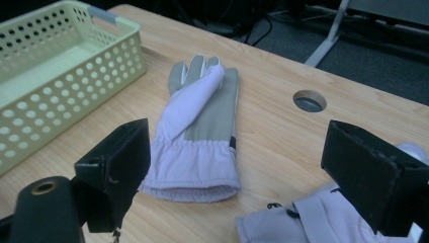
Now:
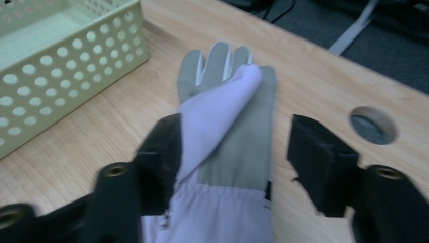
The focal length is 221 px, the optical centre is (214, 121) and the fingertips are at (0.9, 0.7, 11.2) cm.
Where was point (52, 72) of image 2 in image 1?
[74, 85]
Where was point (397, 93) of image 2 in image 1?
[327, 79]
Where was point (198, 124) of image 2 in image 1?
[181, 106]
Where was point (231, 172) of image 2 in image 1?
[206, 132]
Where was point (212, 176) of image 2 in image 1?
[194, 135]
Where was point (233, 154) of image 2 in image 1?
[207, 122]
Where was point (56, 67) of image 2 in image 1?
[76, 81]
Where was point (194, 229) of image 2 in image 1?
[182, 165]
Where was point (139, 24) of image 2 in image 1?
[138, 47]
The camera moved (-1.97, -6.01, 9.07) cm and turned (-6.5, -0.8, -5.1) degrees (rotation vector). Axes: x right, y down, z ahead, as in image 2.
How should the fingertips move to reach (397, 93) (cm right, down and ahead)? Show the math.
In image 1: (327, 79)
Lens distortion: small
With the camera's turn undone = (327, 79) rotated by (6.5, 0.8, 5.1) degrees = (338, 63)
Parallax in x = 338 - 397 = -59 px
Pixels from centre = 338 - 214 = 124 px
Depth = (focal length · move right - pixels from centre · move ahead) / parallax = (221 · (-1.97) - 124 · 9.07) / (-59) = (-435.37 - 1124.68) / (-59) = -1560.05 / (-59) = 26.4 cm
Right of the camera ≈ 22.1 cm
Down from the camera ≈ -3.3 cm
From the fingertips = (right, down, depth) - fingertips = (22.1, -3.3, 26.4) - (0.9, 0.7, 11.2) = (21.2, -4.0, 15.2) cm
Between the fingers? no
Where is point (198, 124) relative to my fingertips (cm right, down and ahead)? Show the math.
In image 1: (181, 106)
Lens distortion: small
With the camera's turn undone = (181, 106) rotated by (6.5, 0.8, 5.1) degrees = (186, 78)
Parallax in y = 78 - 124 = -46 px
Pixels from centre = 78 - 121 = -43 px
Depth = (focal length · move down - pixels from centre · move ahead) / parallax = (221 · (-6.01) - (-43) · 9.07) / (-46) = (-1328.21 - (-390.01)) / (-46) = -938.2 / (-46) = 20.4 cm
Right of the camera = (x - centre x) · depth / focal length = (198 - 214) · 20.4 / 221 = -1.5 cm
Down from the camera = (y - centre y) · depth / focal length = (124 - 121) · 20.4 / 221 = 0.3 cm
From the fingertips = (right, down, depth) - fingertips = (-1.5, 0.3, 20.4) - (0.9, 0.7, 11.2) = (-2.4, -0.4, 9.2) cm
Between the fingers? no
